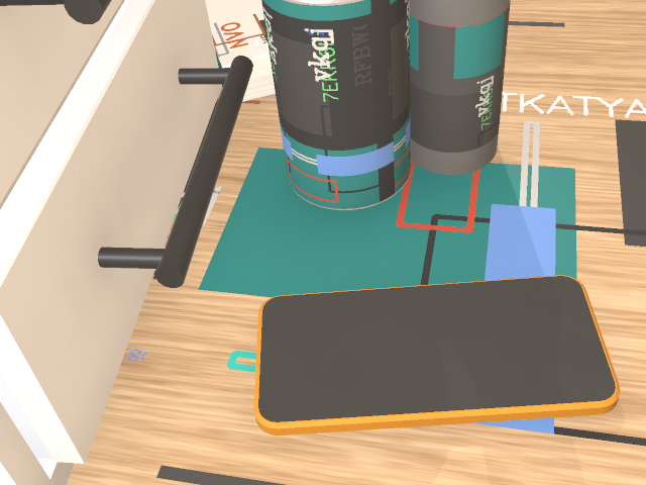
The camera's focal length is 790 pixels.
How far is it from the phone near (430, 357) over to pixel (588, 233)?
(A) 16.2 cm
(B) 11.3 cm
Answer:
B
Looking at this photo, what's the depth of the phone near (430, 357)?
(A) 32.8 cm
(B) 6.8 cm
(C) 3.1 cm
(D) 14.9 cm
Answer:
A
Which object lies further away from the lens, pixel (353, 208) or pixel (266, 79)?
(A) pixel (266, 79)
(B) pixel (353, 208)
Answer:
A
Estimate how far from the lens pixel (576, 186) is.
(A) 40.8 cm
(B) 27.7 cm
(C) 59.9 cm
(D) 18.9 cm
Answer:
A
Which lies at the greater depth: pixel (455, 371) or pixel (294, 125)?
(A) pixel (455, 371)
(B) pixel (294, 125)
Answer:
B
